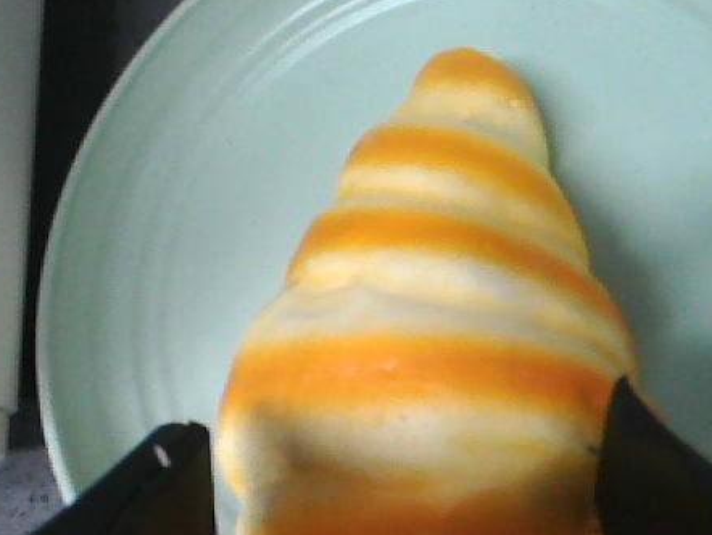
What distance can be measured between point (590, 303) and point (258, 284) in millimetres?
100

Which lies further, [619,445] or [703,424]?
[703,424]

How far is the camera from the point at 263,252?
8.50 inches

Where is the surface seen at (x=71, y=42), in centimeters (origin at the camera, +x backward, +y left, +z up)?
(-27.3, 9.6, 7.6)

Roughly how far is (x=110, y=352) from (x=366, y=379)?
4.16 inches

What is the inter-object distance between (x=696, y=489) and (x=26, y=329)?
0.588 ft

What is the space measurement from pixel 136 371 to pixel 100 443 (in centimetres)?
2.1

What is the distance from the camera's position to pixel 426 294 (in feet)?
0.44

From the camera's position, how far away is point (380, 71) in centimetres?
21.6

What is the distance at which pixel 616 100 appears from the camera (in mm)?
188

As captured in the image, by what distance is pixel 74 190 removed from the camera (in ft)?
0.70

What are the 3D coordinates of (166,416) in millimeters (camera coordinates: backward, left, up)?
(-207, 49, -38)

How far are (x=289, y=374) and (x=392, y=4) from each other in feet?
0.41

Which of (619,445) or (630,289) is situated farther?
(630,289)

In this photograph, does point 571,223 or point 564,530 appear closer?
point 564,530

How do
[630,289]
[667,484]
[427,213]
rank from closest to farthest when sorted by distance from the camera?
1. [667,484]
2. [427,213]
3. [630,289]

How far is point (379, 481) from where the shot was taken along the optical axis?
0.398 feet

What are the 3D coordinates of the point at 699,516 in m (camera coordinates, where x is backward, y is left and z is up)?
(-0.083, -0.036, -0.026)

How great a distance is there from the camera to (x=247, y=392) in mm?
137

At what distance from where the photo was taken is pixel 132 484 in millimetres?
95

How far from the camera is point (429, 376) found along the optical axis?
123 mm

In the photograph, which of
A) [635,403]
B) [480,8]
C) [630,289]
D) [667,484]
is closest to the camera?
[667,484]

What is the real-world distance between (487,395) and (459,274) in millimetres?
23
